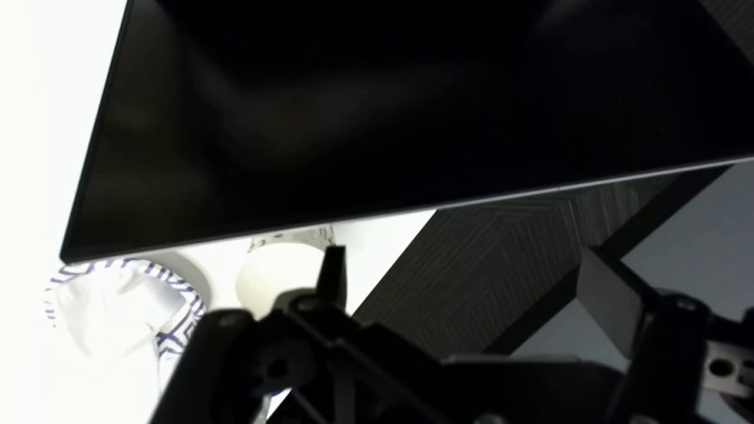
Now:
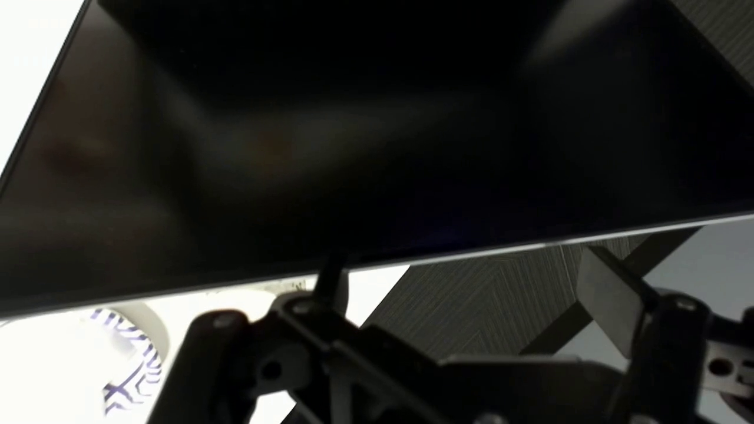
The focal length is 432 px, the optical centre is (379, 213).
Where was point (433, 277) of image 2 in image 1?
[445, 237]
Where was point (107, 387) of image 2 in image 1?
[158, 335]
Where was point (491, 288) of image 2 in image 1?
[501, 247]
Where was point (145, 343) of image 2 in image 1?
[192, 294]
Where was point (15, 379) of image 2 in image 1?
[80, 327]
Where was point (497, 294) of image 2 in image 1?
[507, 253]
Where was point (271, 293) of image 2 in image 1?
[301, 249]
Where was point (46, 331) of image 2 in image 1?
[105, 285]
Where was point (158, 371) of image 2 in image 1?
hidden
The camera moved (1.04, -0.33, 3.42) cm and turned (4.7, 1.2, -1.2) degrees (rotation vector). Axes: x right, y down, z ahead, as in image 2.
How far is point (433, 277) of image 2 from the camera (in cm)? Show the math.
In image 1: (445, 237)
Lens distortion: small
With the camera's turn undone = (445, 237) rotated by (-4.7, -1.2, 1.2) degrees = (435, 274)
Shift in y = 274 - 277 = -3 px, too small to triangulate
Estimated depth ≈ 146.2 cm
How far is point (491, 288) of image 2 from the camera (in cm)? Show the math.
In image 1: (501, 247)
Lens distortion: small
With the camera's turn undone = (501, 247) rotated by (-4.7, -1.2, 1.2) degrees = (491, 285)
Shift in y = 285 - 288 = -3 px, too small to triangulate
Estimated depth ≈ 151.6 cm
